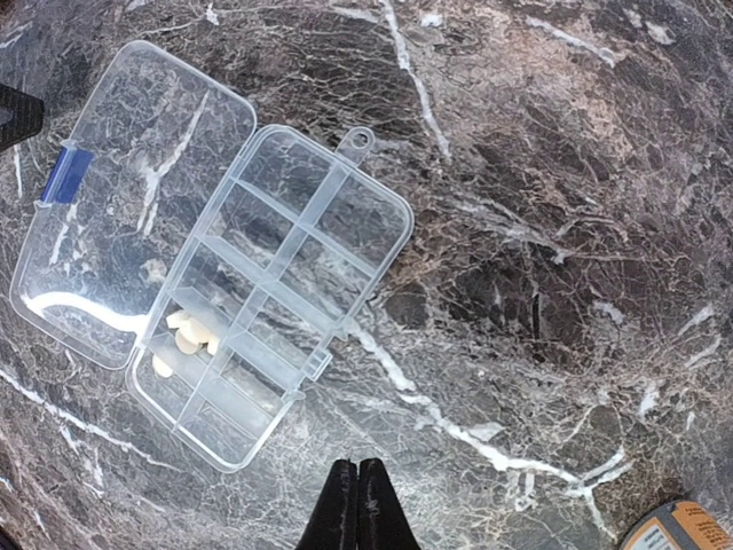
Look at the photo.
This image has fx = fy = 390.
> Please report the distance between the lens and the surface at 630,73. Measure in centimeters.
12.3 cm.
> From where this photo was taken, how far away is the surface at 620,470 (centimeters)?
I'd say 13.3 cm.
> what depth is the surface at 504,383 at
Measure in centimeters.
Around 14.0 cm.
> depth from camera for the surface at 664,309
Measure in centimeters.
It's 12.7 cm away.
